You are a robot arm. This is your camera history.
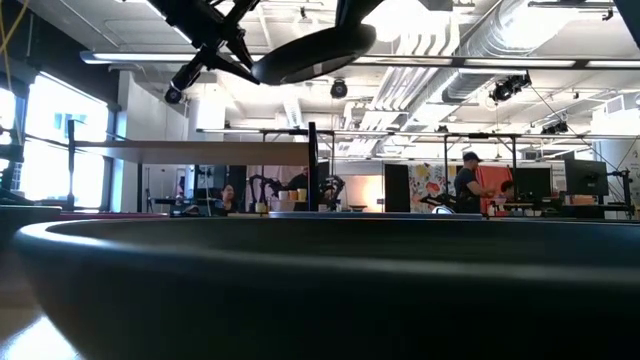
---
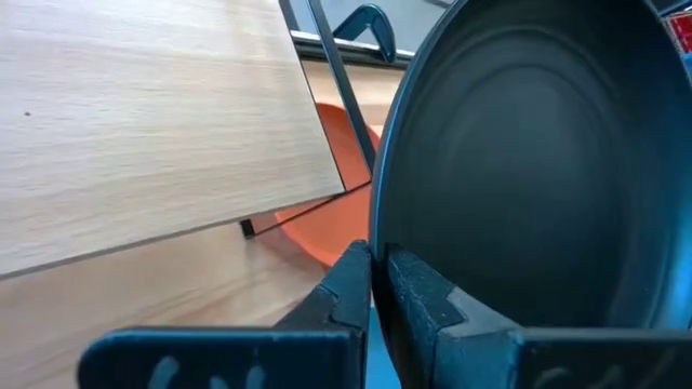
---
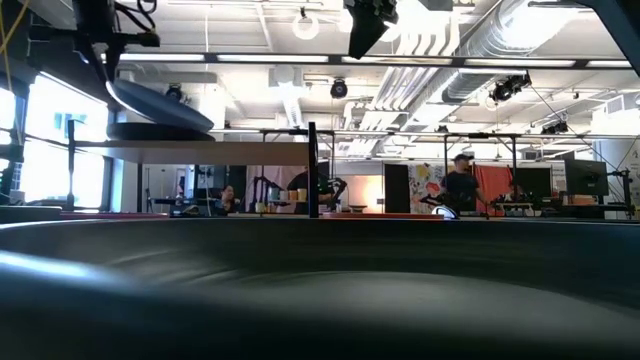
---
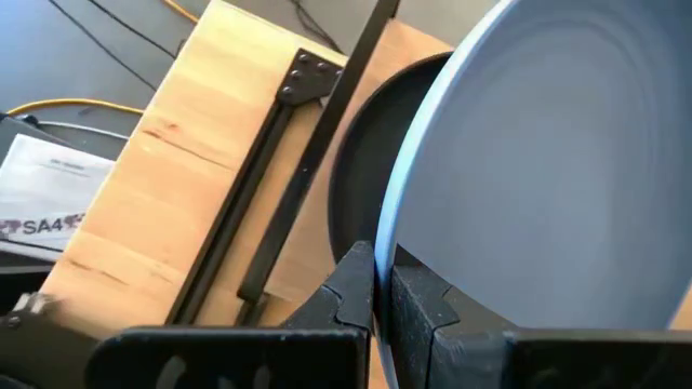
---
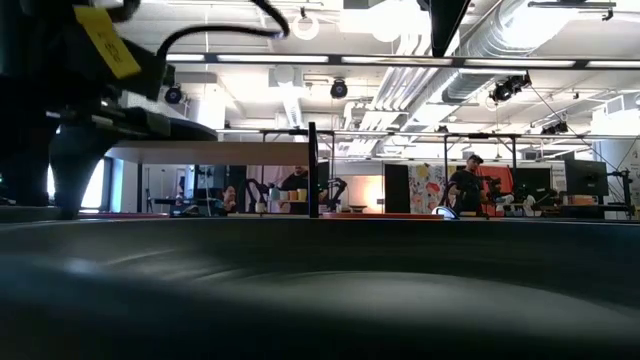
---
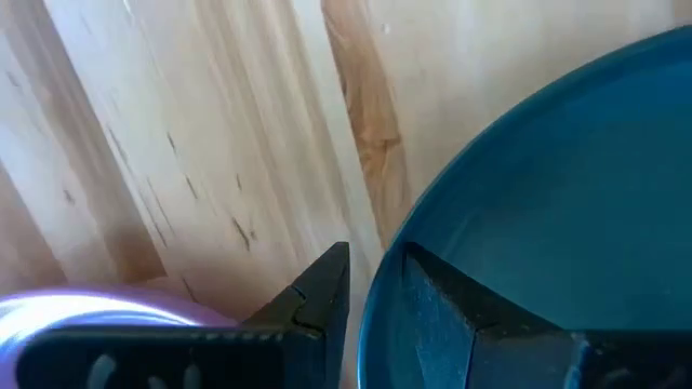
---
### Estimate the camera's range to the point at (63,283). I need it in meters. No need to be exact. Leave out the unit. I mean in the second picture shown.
0.24

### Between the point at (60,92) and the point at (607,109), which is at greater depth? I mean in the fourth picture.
point at (60,92)

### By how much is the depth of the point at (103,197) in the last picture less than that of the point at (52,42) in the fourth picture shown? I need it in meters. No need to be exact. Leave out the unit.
1.02

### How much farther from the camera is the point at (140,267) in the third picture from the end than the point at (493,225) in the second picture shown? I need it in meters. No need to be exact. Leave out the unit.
0.19

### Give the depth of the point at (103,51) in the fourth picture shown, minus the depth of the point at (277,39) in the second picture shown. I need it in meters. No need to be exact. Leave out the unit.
0.95

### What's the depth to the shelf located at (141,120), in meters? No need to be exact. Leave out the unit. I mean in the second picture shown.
0.16

